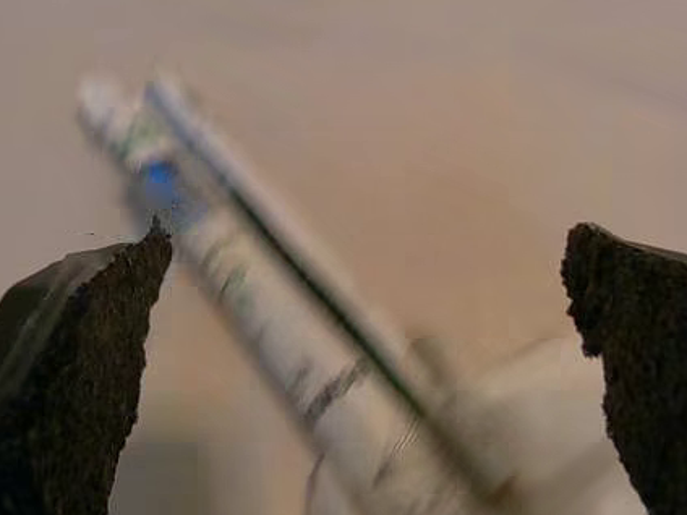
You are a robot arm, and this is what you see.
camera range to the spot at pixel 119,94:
18 cm
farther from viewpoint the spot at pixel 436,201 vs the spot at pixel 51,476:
the spot at pixel 436,201
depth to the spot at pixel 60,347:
7 cm
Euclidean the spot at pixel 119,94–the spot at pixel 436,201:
9 cm
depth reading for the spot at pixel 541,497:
13 cm
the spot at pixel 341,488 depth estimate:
13 cm
